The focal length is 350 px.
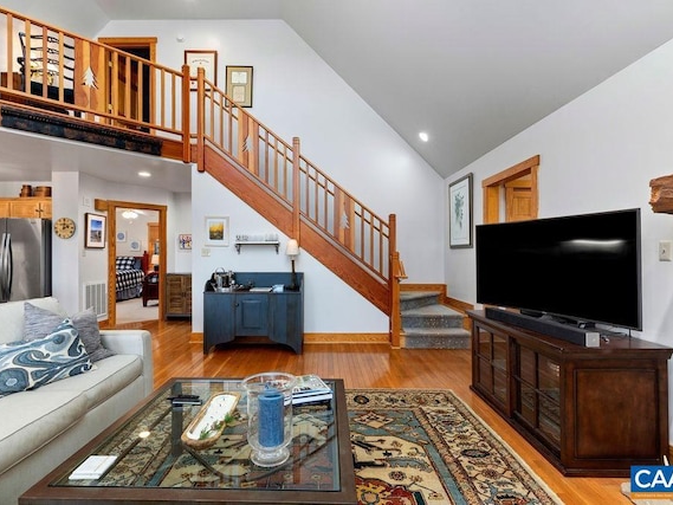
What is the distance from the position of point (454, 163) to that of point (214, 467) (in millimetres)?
5070

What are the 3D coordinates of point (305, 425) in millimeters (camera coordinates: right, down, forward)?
(-138, 775, 1593)

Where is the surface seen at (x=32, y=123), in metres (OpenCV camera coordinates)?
(-3.16, -1.34, 3.66)

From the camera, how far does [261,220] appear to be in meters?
4.75

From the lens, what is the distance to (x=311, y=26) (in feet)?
17.3

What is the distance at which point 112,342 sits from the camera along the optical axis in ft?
8.34

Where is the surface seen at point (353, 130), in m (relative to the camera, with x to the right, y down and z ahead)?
(0.27, -2.02, 5.88)

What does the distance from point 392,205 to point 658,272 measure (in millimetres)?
4083

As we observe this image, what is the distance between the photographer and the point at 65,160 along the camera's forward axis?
4.58 meters

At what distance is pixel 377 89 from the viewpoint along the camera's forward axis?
512cm

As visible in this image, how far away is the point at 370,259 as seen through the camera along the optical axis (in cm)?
523

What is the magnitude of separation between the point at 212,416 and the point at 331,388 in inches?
26.1

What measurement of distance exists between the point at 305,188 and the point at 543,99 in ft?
11.2

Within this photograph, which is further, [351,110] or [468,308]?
[351,110]

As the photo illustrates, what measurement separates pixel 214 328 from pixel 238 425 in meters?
2.98

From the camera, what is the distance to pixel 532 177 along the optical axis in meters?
3.45

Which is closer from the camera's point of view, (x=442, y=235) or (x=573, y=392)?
(x=573, y=392)

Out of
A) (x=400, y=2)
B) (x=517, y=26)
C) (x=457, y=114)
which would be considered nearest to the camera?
(x=517, y=26)

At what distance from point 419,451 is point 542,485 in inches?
25.3

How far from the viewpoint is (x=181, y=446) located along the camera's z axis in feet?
4.57

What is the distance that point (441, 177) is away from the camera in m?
6.08

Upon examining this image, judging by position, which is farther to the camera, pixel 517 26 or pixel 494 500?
pixel 517 26

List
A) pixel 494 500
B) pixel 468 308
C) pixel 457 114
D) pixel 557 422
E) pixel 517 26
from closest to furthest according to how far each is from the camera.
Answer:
pixel 494 500 < pixel 557 422 < pixel 517 26 < pixel 457 114 < pixel 468 308
